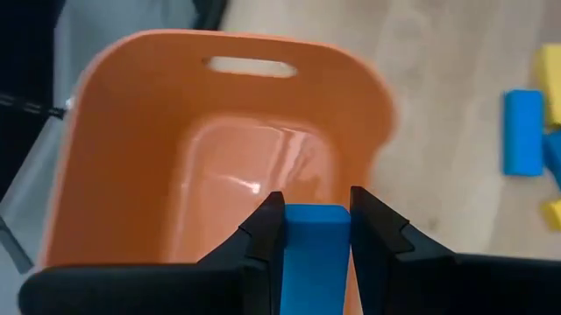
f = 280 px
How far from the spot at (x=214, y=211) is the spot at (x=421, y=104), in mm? 218 millimeters
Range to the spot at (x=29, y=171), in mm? 1157 millimeters
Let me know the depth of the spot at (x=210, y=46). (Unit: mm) 172 millimeters
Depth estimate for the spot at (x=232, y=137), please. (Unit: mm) 272 millimeters
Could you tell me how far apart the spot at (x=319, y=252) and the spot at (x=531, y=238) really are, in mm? 262 millimeters
